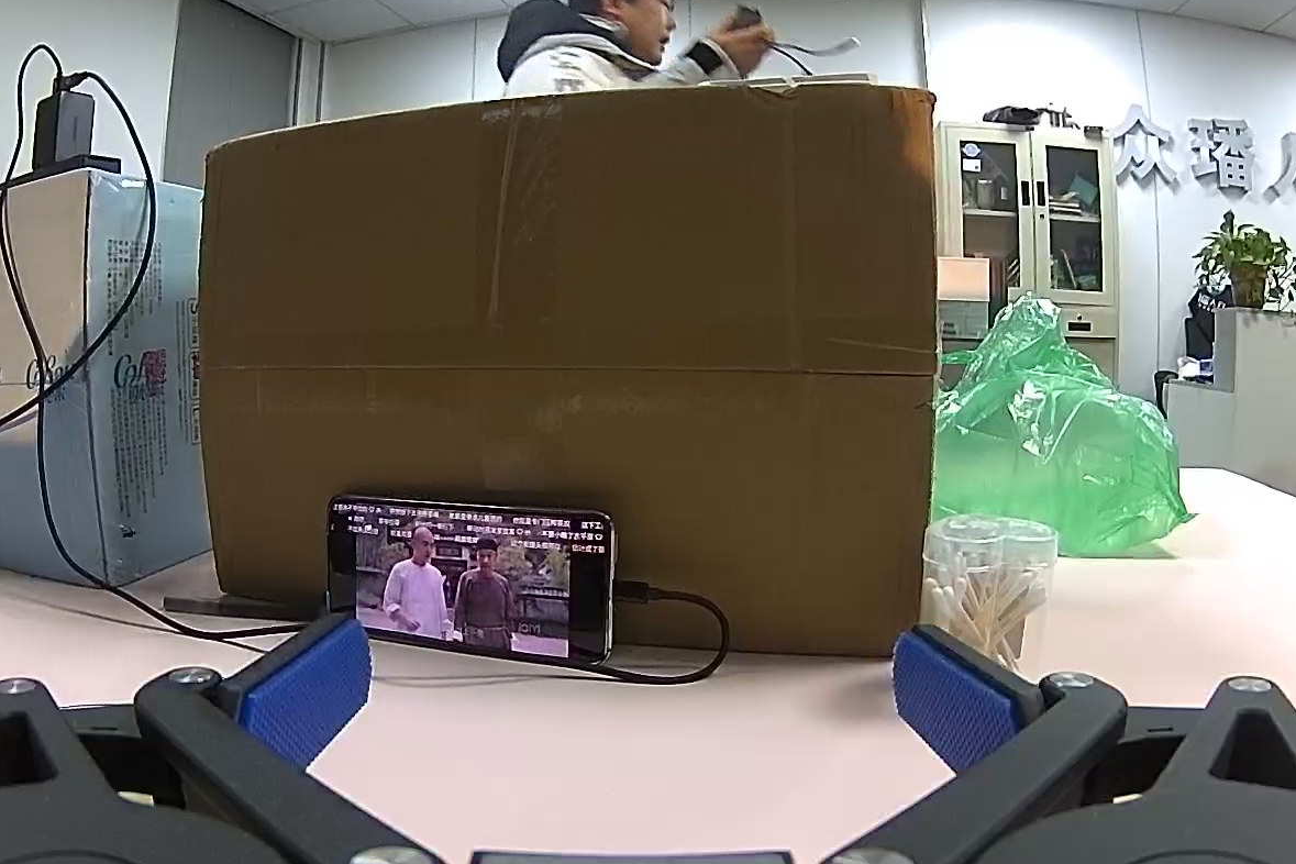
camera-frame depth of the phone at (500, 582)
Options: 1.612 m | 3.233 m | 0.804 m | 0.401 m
0.401 m
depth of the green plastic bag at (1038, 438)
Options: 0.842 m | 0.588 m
0.588 m
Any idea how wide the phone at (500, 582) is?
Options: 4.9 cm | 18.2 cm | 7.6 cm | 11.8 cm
7.6 cm
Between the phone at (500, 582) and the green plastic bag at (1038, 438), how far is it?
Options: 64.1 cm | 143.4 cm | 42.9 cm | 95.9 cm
42.9 cm
